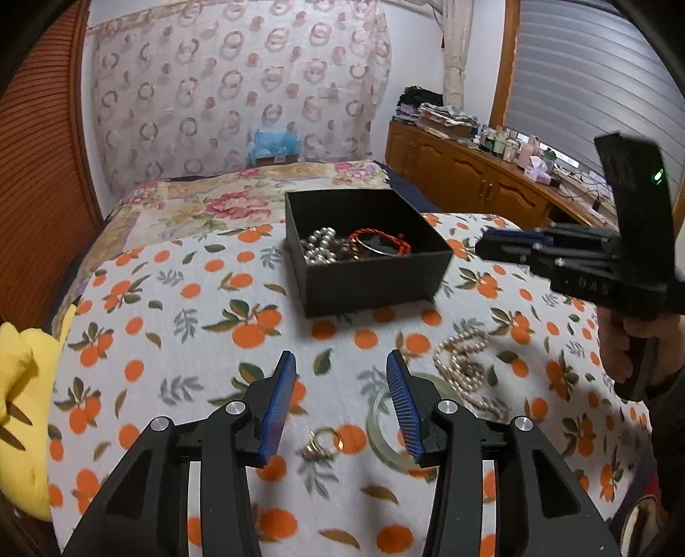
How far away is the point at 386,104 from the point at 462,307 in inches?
88.14

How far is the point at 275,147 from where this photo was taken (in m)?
1.691

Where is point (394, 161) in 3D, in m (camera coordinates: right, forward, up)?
(0.450, 2.053, 1.123)

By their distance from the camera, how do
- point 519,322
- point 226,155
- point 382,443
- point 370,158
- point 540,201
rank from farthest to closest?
point 370,158 > point 226,155 > point 540,201 > point 519,322 > point 382,443

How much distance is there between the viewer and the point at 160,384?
153 millimetres

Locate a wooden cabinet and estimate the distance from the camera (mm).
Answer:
(470,171), 1347 mm

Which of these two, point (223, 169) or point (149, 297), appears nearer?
point (149, 297)

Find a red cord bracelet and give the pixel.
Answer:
(378,244)

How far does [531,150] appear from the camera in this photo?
3.571 ft

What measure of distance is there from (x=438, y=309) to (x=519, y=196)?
1295 mm

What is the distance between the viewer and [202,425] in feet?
0.234

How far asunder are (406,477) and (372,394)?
0.063m

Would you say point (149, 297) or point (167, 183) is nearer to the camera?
point (149, 297)

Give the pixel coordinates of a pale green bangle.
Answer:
(376,433)

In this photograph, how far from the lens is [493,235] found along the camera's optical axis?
0.579 ft

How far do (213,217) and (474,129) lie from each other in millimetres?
1795

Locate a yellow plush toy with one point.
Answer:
[22,407]

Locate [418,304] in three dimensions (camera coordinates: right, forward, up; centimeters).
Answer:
(7.1, 24.1, -1.2)

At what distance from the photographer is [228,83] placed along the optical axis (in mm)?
1282

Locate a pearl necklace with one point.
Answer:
[465, 368]

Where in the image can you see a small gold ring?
(321, 441)

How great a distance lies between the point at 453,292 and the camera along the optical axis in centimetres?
25.8

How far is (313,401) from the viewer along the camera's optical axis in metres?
0.165
